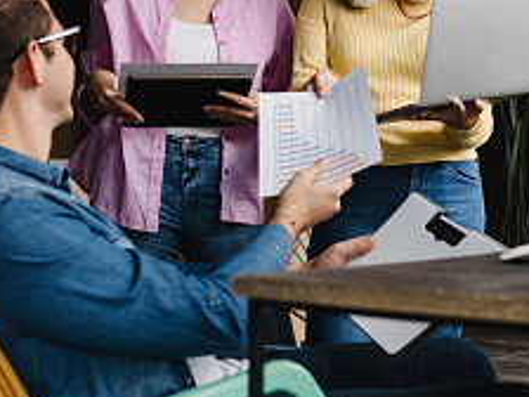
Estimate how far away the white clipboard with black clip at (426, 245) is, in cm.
171.9
